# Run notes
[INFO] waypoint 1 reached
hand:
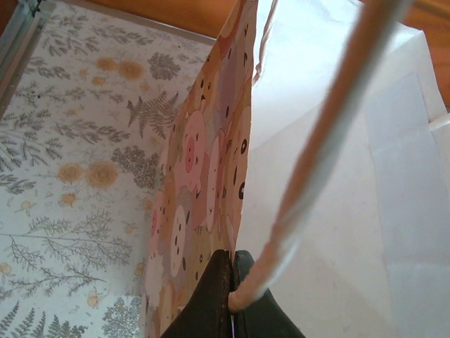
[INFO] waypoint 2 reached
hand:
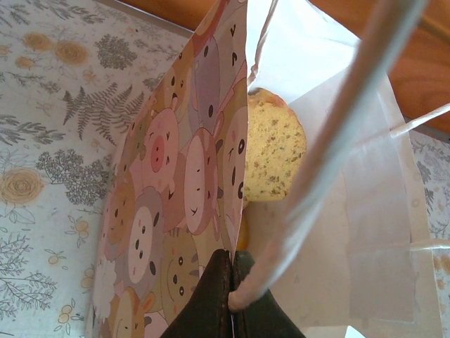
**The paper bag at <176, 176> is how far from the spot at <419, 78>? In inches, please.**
Approximately 26.7 inches

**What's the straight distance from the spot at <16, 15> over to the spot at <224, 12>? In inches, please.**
Approximately 15.0 inches

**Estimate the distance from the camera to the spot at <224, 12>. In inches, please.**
Approximately 5.1 inches

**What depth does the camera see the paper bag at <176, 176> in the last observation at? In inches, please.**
Approximately 6.1 inches

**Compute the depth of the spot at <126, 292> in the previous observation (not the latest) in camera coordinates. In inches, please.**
Approximately 13.7 inches

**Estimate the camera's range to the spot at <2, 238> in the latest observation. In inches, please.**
Approximately 10.8 inches

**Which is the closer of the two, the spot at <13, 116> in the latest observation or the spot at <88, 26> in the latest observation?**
The spot at <13, 116> in the latest observation

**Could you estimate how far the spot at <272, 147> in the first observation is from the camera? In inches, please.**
Approximately 8.2 inches

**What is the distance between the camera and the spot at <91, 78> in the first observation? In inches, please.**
Approximately 17.4 inches

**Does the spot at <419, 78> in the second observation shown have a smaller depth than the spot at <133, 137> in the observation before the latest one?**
No

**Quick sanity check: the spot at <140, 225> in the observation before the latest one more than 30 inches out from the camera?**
No

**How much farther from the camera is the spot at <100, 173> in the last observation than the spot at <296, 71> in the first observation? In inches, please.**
6.6 inches

